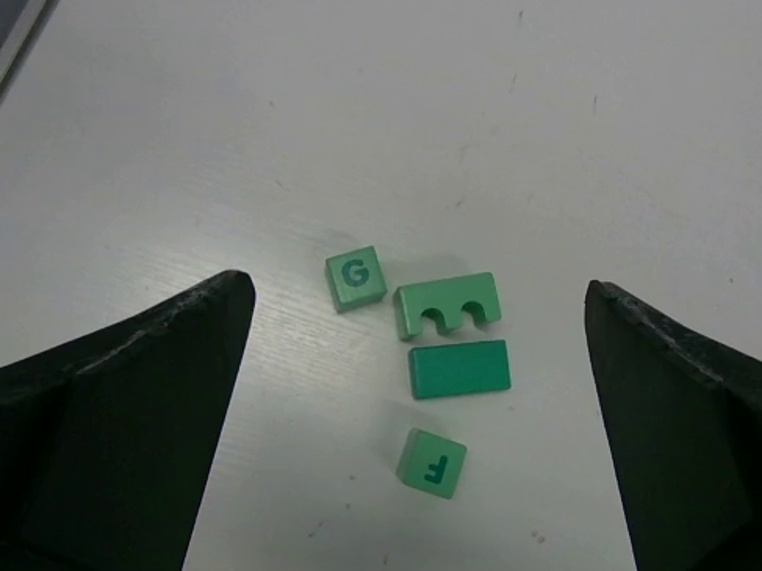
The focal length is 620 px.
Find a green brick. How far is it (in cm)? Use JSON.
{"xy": [431, 465], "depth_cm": 33.7}
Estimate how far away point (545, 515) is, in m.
0.37
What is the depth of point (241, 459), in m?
0.34
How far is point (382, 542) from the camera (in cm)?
34.9
